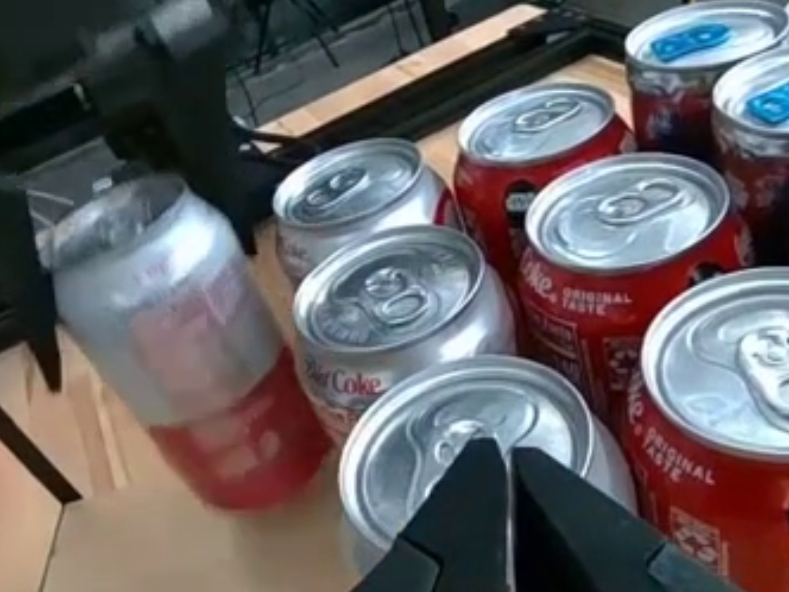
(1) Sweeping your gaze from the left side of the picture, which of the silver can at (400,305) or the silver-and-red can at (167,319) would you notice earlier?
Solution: the silver-and-red can
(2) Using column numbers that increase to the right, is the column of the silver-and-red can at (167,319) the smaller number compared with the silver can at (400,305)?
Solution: yes
